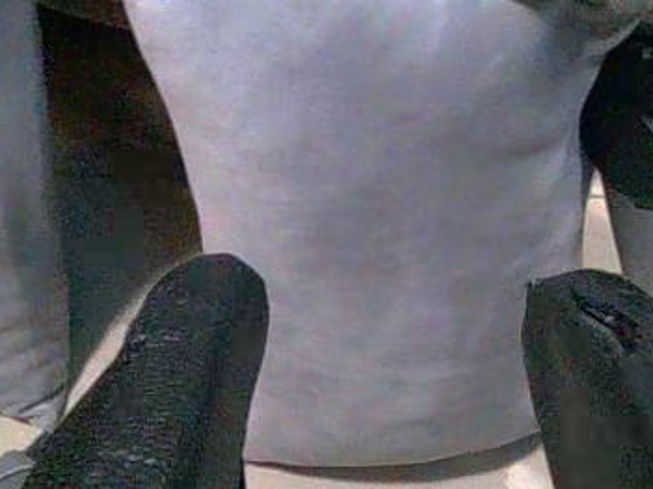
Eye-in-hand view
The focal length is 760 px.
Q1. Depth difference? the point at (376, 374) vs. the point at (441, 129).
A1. About 0.106 meters

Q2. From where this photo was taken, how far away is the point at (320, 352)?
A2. About 0.454 meters

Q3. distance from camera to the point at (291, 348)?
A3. About 0.457 meters

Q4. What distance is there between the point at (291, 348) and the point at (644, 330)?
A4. About 0.387 meters

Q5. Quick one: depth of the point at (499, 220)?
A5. About 0.395 meters

